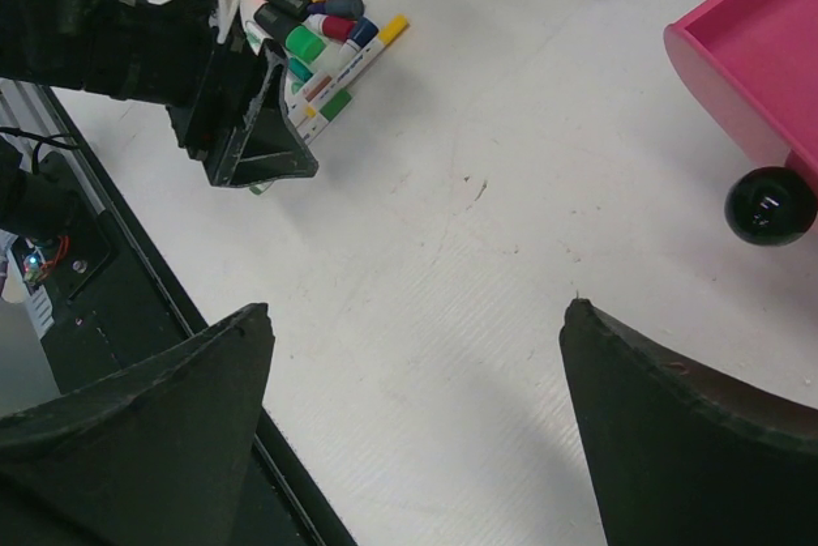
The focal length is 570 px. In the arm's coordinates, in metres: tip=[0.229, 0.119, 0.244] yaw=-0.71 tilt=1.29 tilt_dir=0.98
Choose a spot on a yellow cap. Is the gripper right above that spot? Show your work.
Yellow cap: at (398, 21)
Going straight down, the gripper lands at: (558, 408)
Offset right in the picture ≈ -0.107 m
Offset up in the picture ≈ 0.333 m
Picture right, in the arm's axes = (cos(yaw), sin(yaw)) = (cos(-0.71), sin(-0.71)) = (0.758, -0.652)
Picture up, in the arm's axes = (-sin(yaw), cos(yaw)) = (0.652, 0.758)
Move = offset right × picture right + offset up × picture up = -0.107 × (0.758, -0.652) + 0.333 × (0.652, 0.758) = (0.136, 0.322) m
New position = tip + move = (0.229, 0.119) + (0.136, 0.322) = (0.365, 0.441) m
Length of the move = √(0.136² + 0.322²) = 0.350 m
Lined up (within 0.02 m)? 0.350 ≥ 0.02, so no
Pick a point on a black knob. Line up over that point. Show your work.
Black knob: at (771, 207)
Going straight down, the gripper lands at: (558, 408)
Offset right in the picture ≈ 0.105 m
Offset up in the picture ≈ 0.049 m
Picture right, in the arm's axes = (cos(yaw), sin(yaw)) = (cos(-0.71), sin(-0.71)) = (0.758, -0.652)
Picture up, in the arm's axes = (-sin(yaw), cos(yaw)) = (0.652, 0.758)
Move = offset right × picture right + offset up × picture up = 0.105 × (0.758, -0.652) + 0.049 × (0.652, 0.758) = (0.112, -0.031) m
New position = tip + move = (0.229, 0.119) + (0.112, -0.031) = (0.341, 0.088) m
Length of the move = √(0.112² + (-0.031)²) = 0.116 m
Lined up before moving (within 0.02 m)? 0.116 ≥ 0.02, so no
